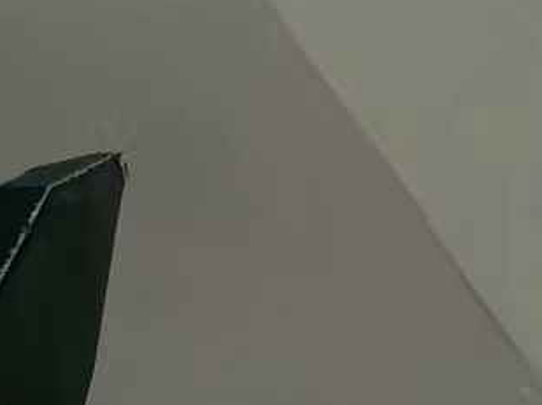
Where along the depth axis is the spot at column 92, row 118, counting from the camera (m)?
0.296 m
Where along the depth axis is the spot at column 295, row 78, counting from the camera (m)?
0.385 m
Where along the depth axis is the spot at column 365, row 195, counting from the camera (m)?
0.344 m
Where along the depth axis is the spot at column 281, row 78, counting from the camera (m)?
0.380 m
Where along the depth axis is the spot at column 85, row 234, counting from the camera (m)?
0.086 m
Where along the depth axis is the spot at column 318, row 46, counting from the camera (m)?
0.413 m
